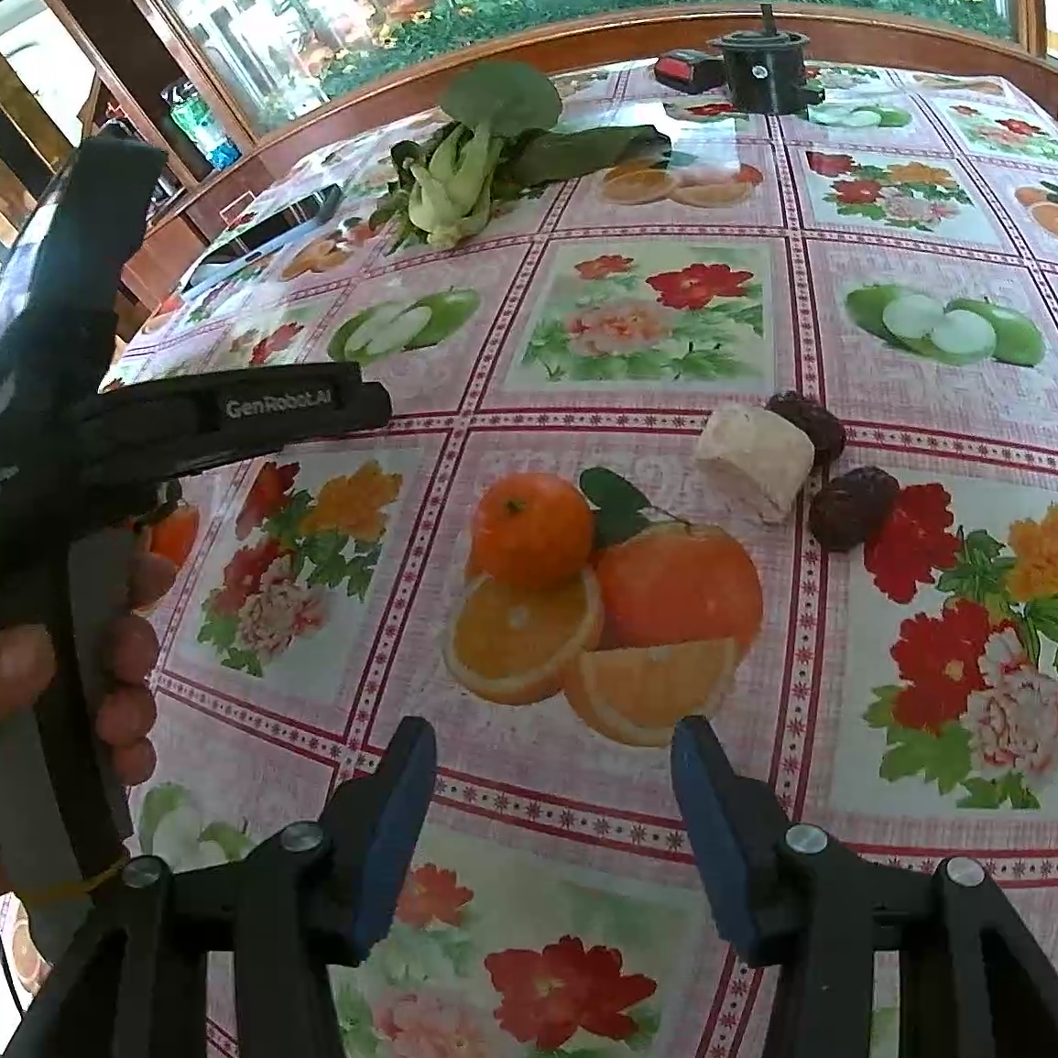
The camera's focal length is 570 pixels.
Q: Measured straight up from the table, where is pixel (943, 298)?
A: about 0.0 centimeters
